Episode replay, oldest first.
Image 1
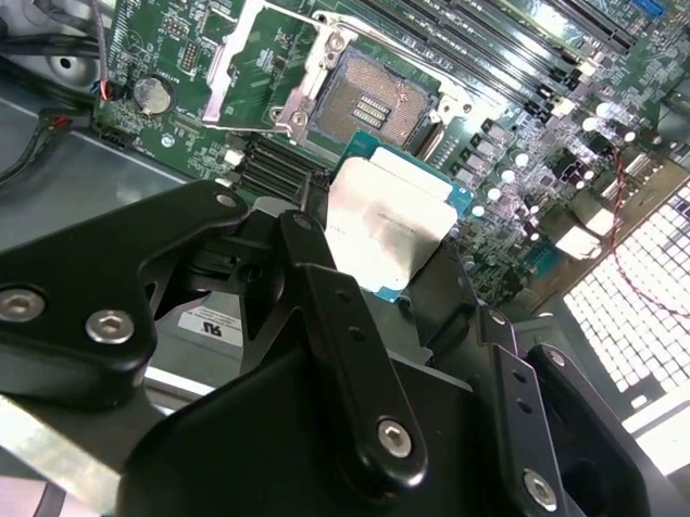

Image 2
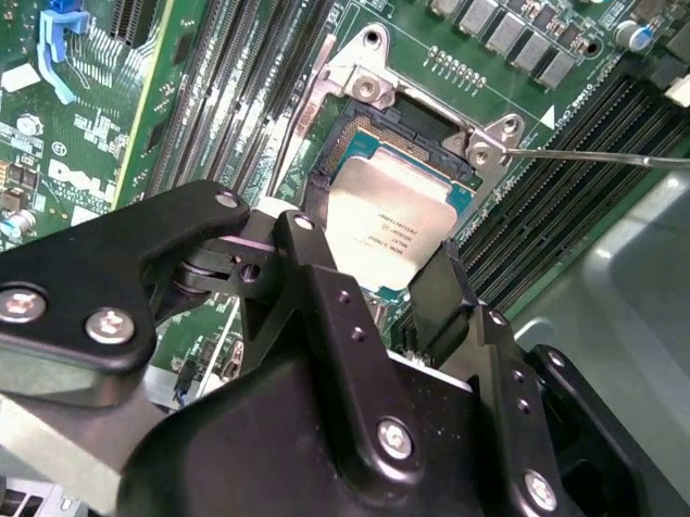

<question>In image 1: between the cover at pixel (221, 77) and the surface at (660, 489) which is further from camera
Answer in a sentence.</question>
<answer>Between the cover at pixel (221, 77) and the surface at (660, 489), the greater distance from the camera belongs to the cover at pixel (221, 77).</answer>
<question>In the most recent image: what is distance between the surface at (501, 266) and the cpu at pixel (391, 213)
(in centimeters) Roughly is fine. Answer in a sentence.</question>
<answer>The distance from the surface at (501, 266) to the cpu at pixel (391, 213) is 7 centimetres.</answer>
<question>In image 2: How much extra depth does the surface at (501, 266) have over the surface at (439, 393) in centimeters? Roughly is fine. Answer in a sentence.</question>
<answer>Depth-wise, the surface at (501, 266) exceeds the surface at (439, 393) by 9 centimetres.</answer>
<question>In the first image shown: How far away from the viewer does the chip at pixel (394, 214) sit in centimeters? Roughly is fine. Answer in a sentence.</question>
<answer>The chip at pixel (394, 214) is at a depth of 14 centimetres.</answer>
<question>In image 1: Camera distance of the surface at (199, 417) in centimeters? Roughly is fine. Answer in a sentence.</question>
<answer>Relative to the camera, the surface at (199, 417) sits at a depth of 6 centimetres.</answer>
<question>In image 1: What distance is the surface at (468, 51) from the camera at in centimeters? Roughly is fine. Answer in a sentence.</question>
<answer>The photo places the surface at (468, 51) at a depth of 23 centimetres.</answer>
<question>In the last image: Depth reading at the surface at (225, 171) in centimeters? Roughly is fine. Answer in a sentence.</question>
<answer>From the lens, the surface at (225, 171) is about 16 centimetres away.</answer>
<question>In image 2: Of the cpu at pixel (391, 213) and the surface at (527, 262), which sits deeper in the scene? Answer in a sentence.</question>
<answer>Of the cpu at pixel (391, 213) and the surface at (527, 262), the more distant from the viewpoint is the surface at (527, 262).</answer>
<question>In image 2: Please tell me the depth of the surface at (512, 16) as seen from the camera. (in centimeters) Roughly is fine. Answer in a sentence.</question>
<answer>Looking through the camera, the surface at (512, 16) is about 12 centimetres away.</answer>
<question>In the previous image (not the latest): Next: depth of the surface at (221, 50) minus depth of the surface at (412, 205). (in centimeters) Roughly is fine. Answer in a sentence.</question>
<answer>The depth of the surface at (221, 50) exceeds that of the surface at (412, 205) by 3 centimetres.</answer>
